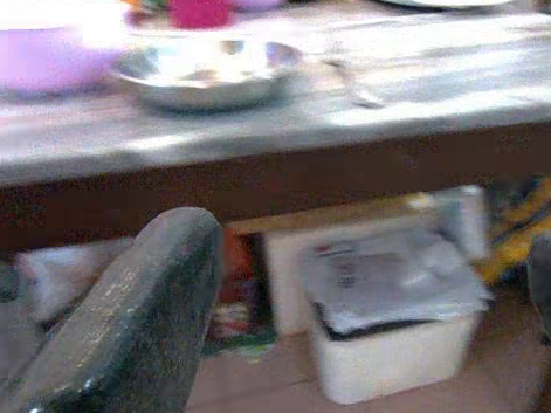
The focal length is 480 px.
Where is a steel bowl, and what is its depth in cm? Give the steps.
Position in the image: (162, 71)
Edge pixels: (116, 73), (291, 73)
Apparent span = 291 - 116 = 175 px
True span: about 14.2 cm
Distance from the camera = focal length * true span / apparent span = 480 * 14.2 / 175 = 38.9 cm
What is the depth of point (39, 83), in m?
0.377
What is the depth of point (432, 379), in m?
1.003
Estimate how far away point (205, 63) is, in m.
0.443
